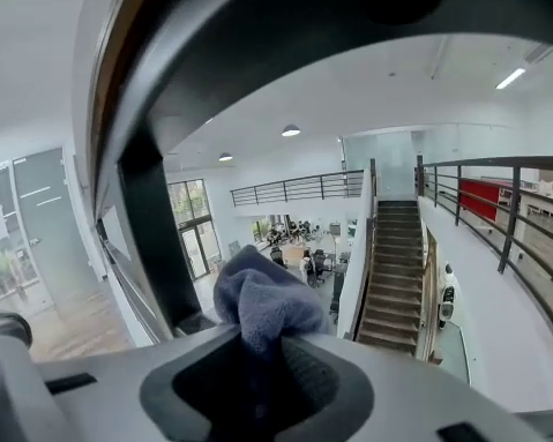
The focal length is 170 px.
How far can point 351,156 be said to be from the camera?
7098 millimetres

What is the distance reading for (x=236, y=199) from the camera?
9.013 m

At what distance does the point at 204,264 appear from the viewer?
7.991 m

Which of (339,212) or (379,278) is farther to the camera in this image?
(339,212)

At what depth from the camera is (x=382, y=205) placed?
5.160 metres

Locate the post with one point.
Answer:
(154, 239)

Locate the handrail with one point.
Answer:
(106, 73)

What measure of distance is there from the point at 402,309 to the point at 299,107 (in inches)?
257.02

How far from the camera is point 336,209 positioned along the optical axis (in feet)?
20.715

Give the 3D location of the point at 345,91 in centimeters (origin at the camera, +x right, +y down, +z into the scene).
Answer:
(221.2, -404.9, 480.4)

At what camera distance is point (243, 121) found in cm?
597.9

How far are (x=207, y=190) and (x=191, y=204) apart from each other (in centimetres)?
103.7

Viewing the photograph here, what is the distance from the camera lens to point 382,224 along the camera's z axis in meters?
4.744

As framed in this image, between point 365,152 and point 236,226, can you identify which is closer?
point 365,152

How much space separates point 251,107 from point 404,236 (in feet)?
19.368

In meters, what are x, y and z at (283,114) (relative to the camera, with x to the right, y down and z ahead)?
(0.311, -3.846, 5.969)

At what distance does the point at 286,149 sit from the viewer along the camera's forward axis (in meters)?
7.105

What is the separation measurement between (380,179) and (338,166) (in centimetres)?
194.2

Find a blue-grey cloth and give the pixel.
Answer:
[262, 296]

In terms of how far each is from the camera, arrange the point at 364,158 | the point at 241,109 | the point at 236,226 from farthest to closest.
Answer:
1. the point at 236,226
2. the point at 364,158
3. the point at 241,109
